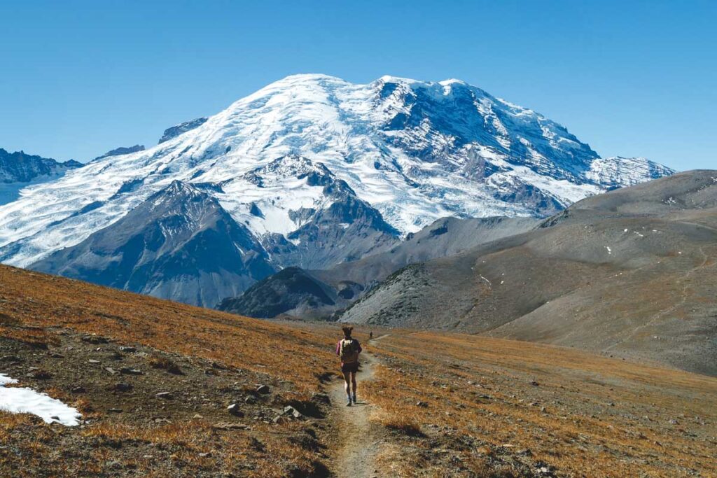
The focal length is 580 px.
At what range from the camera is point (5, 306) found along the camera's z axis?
3169cm

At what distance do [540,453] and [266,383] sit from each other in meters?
12.5

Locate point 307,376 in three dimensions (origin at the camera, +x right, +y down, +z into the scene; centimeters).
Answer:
(-289, 780, 3303)

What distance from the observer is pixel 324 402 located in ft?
86.6

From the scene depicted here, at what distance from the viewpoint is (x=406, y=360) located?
5353 cm

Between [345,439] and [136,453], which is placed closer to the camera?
[136,453]

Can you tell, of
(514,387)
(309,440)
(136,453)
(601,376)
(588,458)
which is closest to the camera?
(136,453)

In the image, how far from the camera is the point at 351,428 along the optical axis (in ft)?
74.6

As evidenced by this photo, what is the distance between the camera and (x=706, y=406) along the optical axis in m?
59.0

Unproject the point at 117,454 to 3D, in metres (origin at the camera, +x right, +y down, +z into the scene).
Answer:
(-6.32, 5.65, 15.22)

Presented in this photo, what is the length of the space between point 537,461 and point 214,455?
454 inches

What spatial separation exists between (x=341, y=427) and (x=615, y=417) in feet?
83.2

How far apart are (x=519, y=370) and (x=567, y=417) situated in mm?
31817

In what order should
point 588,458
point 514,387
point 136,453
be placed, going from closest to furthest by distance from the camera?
point 136,453, point 588,458, point 514,387

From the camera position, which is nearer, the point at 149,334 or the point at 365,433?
the point at 365,433

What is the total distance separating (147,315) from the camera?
4438 cm

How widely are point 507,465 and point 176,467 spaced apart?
10.9m

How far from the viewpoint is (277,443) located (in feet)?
61.4

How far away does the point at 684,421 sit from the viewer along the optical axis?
45.4 meters

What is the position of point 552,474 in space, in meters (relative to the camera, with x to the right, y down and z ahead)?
(6.53, 7.93, 19.58)

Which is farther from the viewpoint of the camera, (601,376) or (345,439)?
(601,376)

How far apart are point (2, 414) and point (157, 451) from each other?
4.58 meters

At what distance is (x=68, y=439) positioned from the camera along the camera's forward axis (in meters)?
15.6
